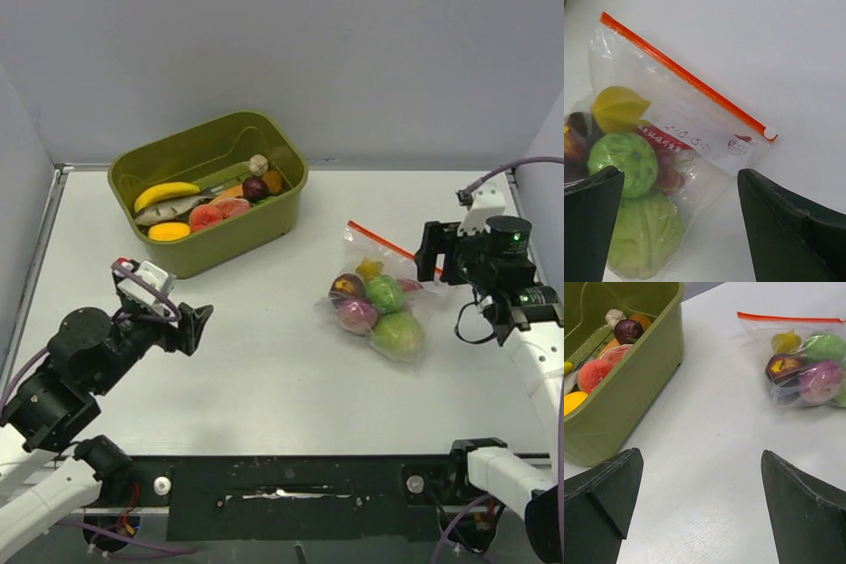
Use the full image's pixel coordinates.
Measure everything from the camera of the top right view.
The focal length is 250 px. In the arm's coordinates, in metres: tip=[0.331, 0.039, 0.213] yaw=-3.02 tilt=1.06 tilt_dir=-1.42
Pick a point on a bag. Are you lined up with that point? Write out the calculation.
Bag: pixel (695, 136)
Where the gripper would land if it went straight down: (687, 180)
Error right in the image ≈ 0.011 m
Error up in the image ≈ 0.063 m
Image right, in the arm's axes = (cos(yaw), sin(yaw)) = (cos(-3.02), sin(-3.02)) = (-0.993, -0.121)
Image up, in the arm's axes = (-sin(yaw), cos(yaw)) = (0.121, -0.993)
Move = error right * image right + error up * image up = 0.011 * (-0.993, -0.121) + 0.063 * (0.121, -0.993) = (-0.003, -0.064) m
Goal = tip + move = (0.331, 0.039) + (-0.003, -0.064) = (0.328, -0.025) m
Length of the move = sqrt((-0.003)^2 + (-0.064)^2) = 0.064 m
Lined up (within 0.02 m)? 0.064 >= 0.02, so no
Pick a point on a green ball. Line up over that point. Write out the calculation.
Green ball: pixel (624, 155)
Where the gripper would land if it went straight down: (687, 180)
Error right in the image ≈ -0.063 m
Error up in the image ≈ 0.022 m
Image right, in the arm's axes = (cos(yaw), sin(yaw)) = (cos(-3.02), sin(-3.02)) = (-0.993, -0.121)
Image up, in the arm's axes = (-sin(yaw), cos(yaw)) = (0.121, -0.993)
Move = error right * image right + error up * image up = -0.063 * (-0.993, -0.121) + 0.022 * (0.121, -0.993) = (0.065, -0.014) m
Goal = tip + move = (0.331, 0.039) + (0.065, -0.014) = (0.396, 0.025) m
Length of the move = sqrt(0.065^2 + (-0.014)^2) = 0.066 m
Lined up already (within 0.02 m)? 0.066 >= 0.02, so no
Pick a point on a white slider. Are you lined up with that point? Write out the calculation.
White slider: pixel (770, 134)
Where the gripper would land if it went straight down: (687, 180)
Error right in the image ≈ 0.118 m
Error up in the image ≈ 0.066 m
Image right, in the arm's axes = (cos(yaw), sin(yaw)) = (cos(-3.02), sin(-3.02)) = (-0.993, -0.121)
Image up, in the arm's axes = (-sin(yaw), cos(yaw)) = (0.121, -0.993)
Move = error right * image right + error up * image up = 0.118 * (-0.993, -0.121) + 0.066 * (0.121, -0.993) = (-0.109, -0.080) m
Goal = tip + move = (0.331, 0.039) + (-0.109, -0.080) = (0.222, -0.041) m
Length of the move = sqrt((-0.109)^2 + (-0.080)^2) = 0.135 m
Lined up (within 0.02 m)? 0.135 >= 0.02, so no
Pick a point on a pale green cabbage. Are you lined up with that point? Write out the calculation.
Pale green cabbage: pixel (645, 235)
Where the gripper would land if it went straight down: (687, 180)
Error right in the image ≈ -0.042 m
Error up in the image ≈ -0.059 m
Image right, in the arm's axes = (cos(yaw), sin(yaw)) = (cos(-3.02), sin(-3.02)) = (-0.993, -0.121)
Image up, in the arm's axes = (-sin(yaw), cos(yaw)) = (0.121, -0.993)
Move = error right * image right + error up * image up = -0.042 * (-0.993, -0.121) + (-0.059) * (0.121, -0.993) = (0.035, 0.064) m
Goal = tip + move = (0.331, 0.039) + (0.035, 0.064) = (0.366, 0.103) m
Length of the move = sqrt(0.035^2 + 0.064^2) = 0.073 m
Lined up (within 0.02 m)? 0.073 >= 0.02, so no
